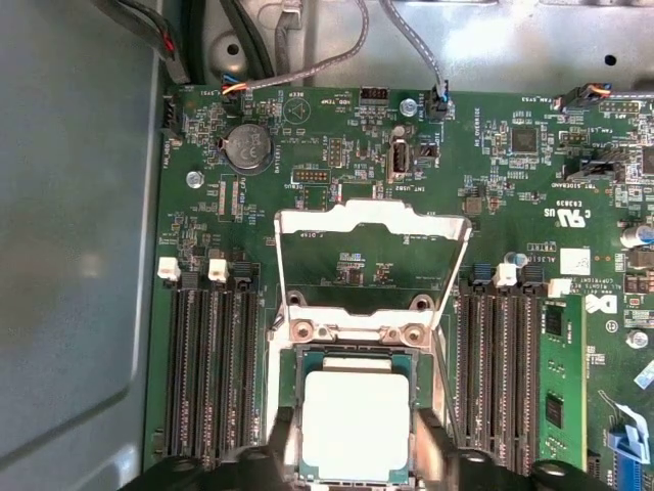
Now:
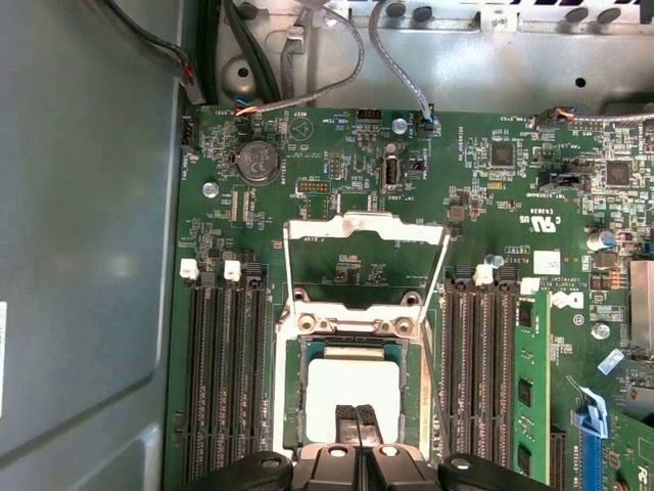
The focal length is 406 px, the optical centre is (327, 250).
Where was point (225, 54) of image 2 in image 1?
[213, 30]
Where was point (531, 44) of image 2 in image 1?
[555, 17]
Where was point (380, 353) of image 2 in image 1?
[387, 364]
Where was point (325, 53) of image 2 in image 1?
[324, 28]
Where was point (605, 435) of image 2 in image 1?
[647, 460]
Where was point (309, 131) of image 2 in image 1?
[306, 113]
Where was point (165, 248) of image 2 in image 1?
[142, 245]
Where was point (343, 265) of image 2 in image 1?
[345, 264]
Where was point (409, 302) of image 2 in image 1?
[419, 306]
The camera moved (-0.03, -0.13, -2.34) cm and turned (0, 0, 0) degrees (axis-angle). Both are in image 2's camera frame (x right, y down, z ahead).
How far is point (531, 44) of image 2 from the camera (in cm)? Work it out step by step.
In image 1: (555, 17)
Lens distortion: small
With the camera's turn undone = (555, 17) rotated by (0, 0, 0) degrees = (555, 17)
Disparity in y = 17 - 44 = -27 px
Pixels from centre = 17 - 250 = -233 px
Depth = (focal length × move down - pixels from centre × move ahead) / disparity = (406 × (-0.13) - (-233) × (-2.34)) / (-27) = (-52.78 - 545.22) / (-27) = -598 / (-27) = 22.1 cm
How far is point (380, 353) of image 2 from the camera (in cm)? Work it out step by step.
In image 1: (387, 364)
Lens distortion: small
With the camera's turn undone = (387, 364) rotated by (0, 0, 0) degrees = (387, 364)
Disparity in y = 364 - 353 = 11 px
Pixels from centre = 364 - 250 = 114 px
Depth = (focal length × move down - pixels from centre × move ahead) / disparity = (406 × (-0.13) - 114 × (-2.34)) / 11 = (-52.78 - (-266.76)) / 11 = 213.98 / 11 = 19.5 cm
